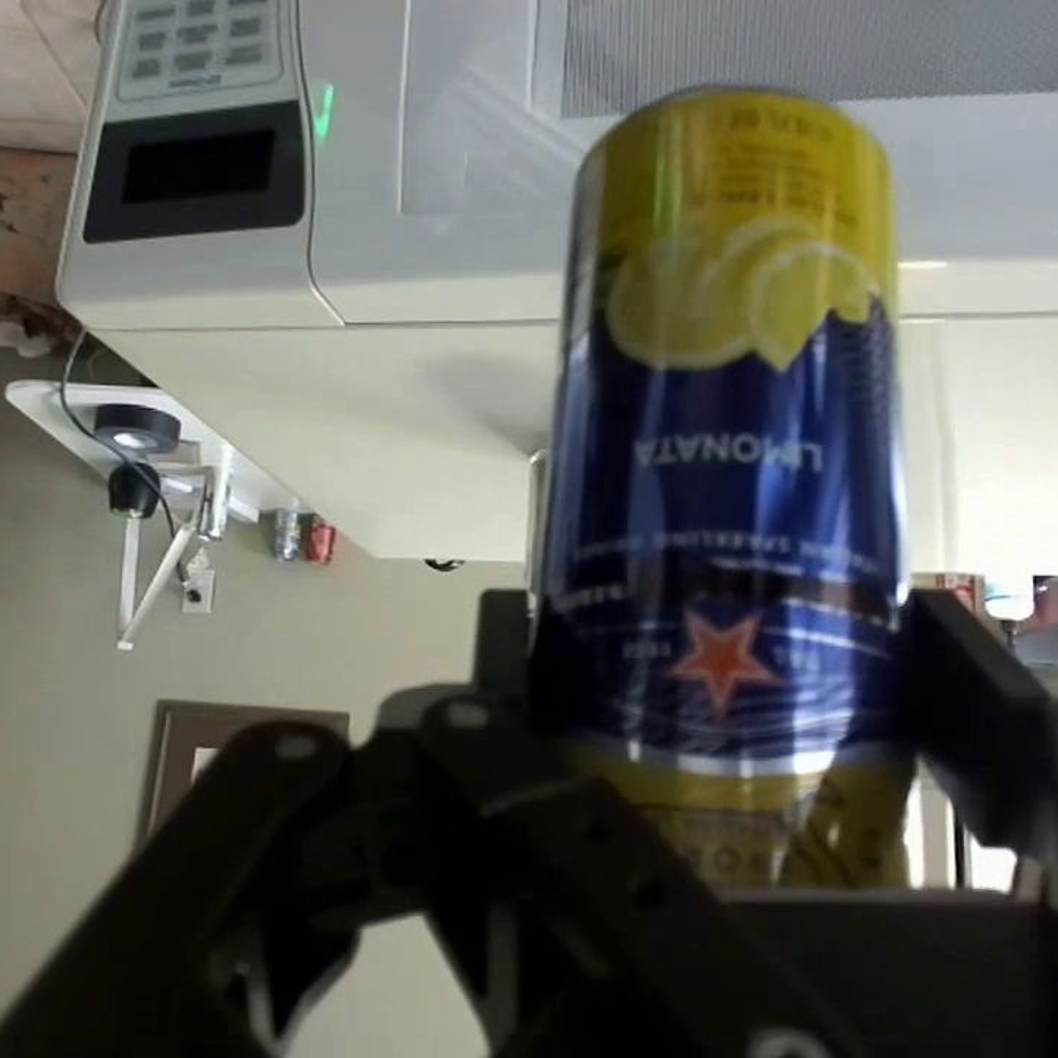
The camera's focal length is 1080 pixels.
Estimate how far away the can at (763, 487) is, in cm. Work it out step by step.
Physical size ≈ 5.0 cm
Endpoints: (547, 487), (901, 487)
Apparent size = 901 - 547 = 354 px
Distance = focal length · physical size / apparent size = 1080 · 5.0 / 354 = 15.3 cm
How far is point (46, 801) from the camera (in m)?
2.435
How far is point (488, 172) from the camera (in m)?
0.341
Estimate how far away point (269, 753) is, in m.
0.113
